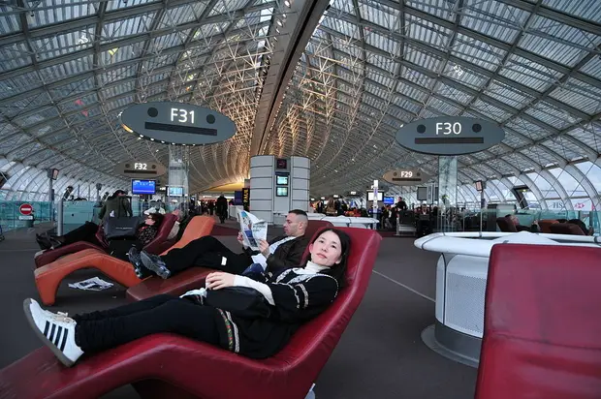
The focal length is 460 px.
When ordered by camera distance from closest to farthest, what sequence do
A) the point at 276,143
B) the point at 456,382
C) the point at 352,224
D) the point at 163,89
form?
the point at 456,382
the point at 352,224
the point at 163,89
the point at 276,143

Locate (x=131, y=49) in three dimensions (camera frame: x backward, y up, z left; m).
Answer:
(-22.42, 7.37, 8.33)

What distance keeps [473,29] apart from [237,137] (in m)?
40.3

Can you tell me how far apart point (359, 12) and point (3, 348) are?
21284 mm

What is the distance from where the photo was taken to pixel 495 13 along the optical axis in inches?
685

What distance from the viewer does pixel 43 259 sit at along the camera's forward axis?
647 cm

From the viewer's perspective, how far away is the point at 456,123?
10.8 m

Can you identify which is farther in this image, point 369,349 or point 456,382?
point 369,349

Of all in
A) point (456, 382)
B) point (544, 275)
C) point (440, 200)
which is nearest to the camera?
point (544, 275)

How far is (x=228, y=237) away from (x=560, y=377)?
1518 cm

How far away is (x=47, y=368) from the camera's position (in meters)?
1.91

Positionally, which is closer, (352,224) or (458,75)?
(352,224)

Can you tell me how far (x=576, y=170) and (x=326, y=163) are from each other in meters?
35.5

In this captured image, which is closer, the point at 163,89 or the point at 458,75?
the point at 458,75

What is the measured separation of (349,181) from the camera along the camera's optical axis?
71125mm

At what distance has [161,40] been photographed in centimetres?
2227

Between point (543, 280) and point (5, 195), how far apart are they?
70.3ft

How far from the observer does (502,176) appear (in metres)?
40.5

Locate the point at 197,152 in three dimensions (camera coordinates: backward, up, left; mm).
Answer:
(-56438, 5825, 12791)

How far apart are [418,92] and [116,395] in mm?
28068

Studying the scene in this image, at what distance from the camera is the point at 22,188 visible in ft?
136

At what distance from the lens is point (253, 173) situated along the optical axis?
2153 cm

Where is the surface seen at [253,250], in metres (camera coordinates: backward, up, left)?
(-4.40, -0.49, 0.45)
